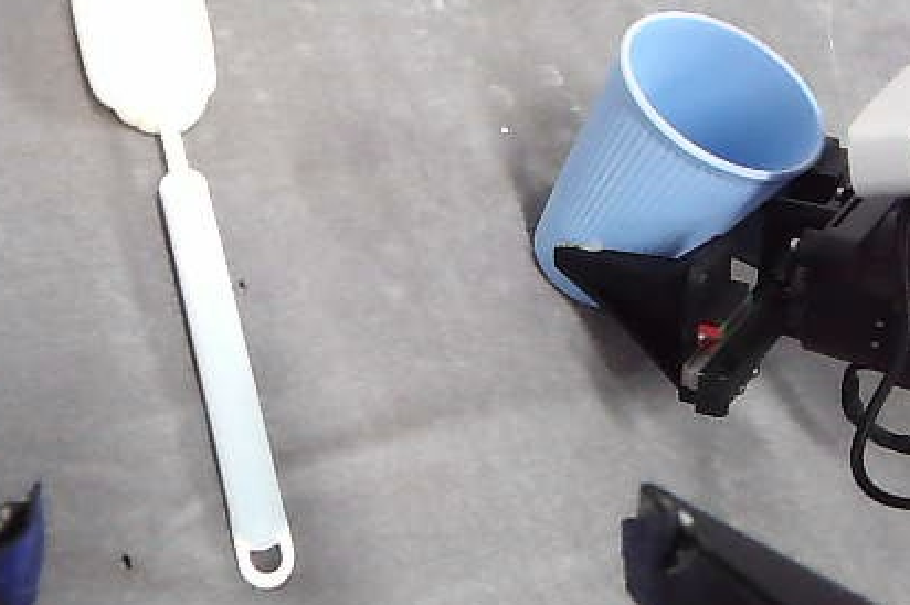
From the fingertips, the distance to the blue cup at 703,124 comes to 12.7 inches.
